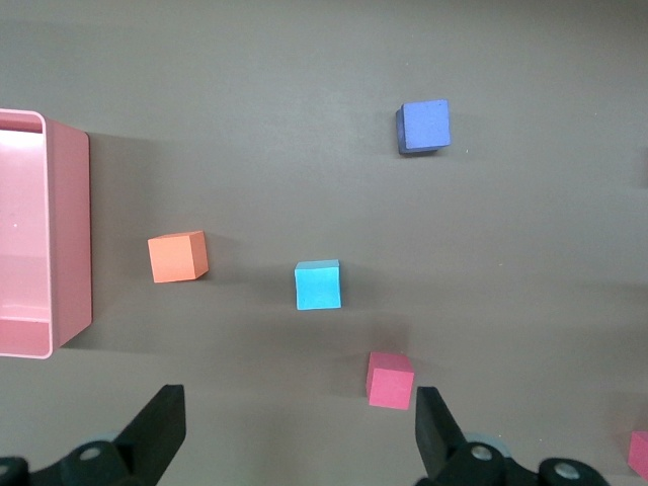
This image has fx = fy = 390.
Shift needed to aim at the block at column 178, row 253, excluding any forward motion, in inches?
Left 7.7 inches, up 0.8 inches
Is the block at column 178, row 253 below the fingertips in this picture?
No
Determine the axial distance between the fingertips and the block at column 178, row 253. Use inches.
15.1 inches
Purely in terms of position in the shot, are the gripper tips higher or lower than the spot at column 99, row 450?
Higher
